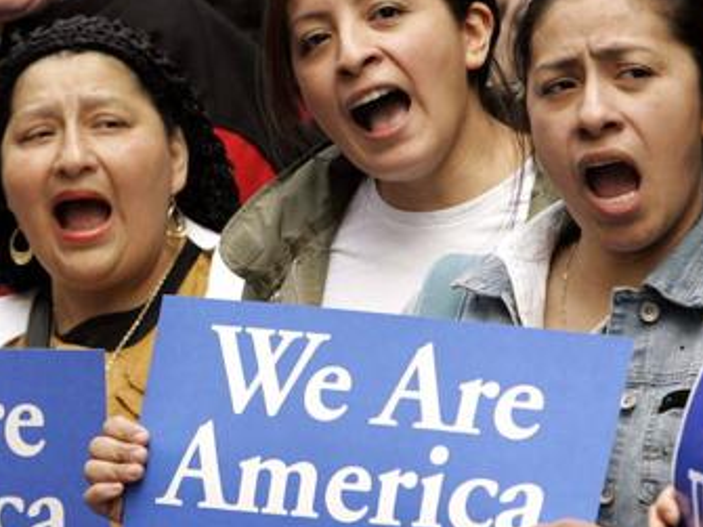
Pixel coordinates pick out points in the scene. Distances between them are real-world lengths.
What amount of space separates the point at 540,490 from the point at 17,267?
241 centimetres

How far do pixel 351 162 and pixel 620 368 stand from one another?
79.7 inches

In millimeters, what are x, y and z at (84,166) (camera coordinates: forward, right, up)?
(10427, -470, 170)

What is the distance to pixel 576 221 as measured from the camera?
940 centimetres

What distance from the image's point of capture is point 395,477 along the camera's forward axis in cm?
892

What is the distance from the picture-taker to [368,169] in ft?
33.6

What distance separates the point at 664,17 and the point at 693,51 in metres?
0.08

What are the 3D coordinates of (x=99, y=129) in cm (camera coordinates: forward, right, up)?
(1054, -45, 24)

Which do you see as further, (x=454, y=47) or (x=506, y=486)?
(x=454, y=47)

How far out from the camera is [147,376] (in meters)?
9.64

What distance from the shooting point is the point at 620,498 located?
28.9 feet

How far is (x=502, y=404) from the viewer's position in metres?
8.81

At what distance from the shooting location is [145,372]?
10225 millimetres

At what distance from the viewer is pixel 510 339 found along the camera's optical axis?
28.9 feet

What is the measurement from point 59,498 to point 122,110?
1039 millimetres

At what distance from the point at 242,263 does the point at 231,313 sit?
1.16 metres

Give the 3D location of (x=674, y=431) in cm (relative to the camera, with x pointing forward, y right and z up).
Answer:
(871, 48, -25)

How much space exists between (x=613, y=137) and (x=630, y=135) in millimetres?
26

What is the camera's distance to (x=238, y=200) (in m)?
11.0
